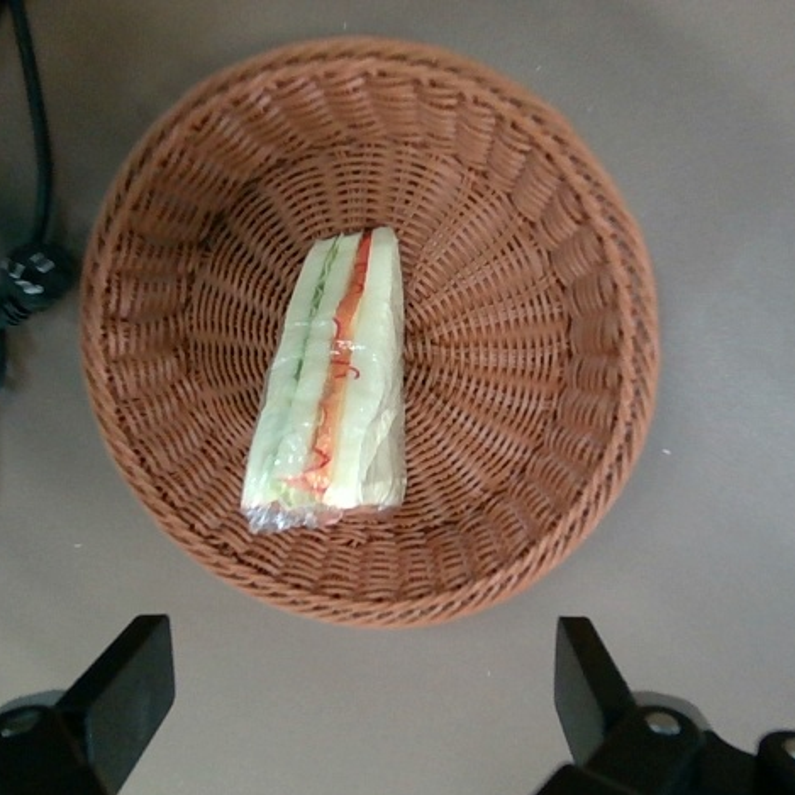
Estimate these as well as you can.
in this photo, which way does the round orange-brown wicker basket @ (583,305) have to slide to end up at the sandwich: right or left?
[1] right
[2] left
Answer:
2
Is it true that advancing the gripper 7 cm would make its fingertips overshoot the sandwich?
[1] No
[2] Yes
Answer:
1
Which vertical direction in image space increases the gripper's clearance from the sandwich?
[1] down
[2] up
Answer:
1
